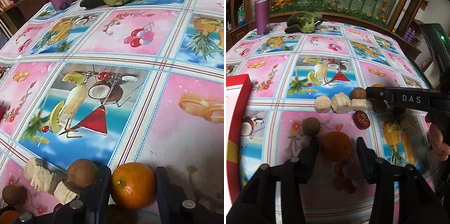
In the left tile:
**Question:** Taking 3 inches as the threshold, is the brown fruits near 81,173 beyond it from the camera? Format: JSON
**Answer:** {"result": true}

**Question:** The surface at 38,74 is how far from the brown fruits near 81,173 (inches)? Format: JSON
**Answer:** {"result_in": 7.3}

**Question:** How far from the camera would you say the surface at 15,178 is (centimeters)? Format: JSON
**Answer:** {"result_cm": 16.0}

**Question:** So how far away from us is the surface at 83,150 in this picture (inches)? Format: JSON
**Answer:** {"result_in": 5.9}

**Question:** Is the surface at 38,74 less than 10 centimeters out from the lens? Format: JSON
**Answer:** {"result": false}

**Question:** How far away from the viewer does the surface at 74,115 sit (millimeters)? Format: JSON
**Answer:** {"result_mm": 176}

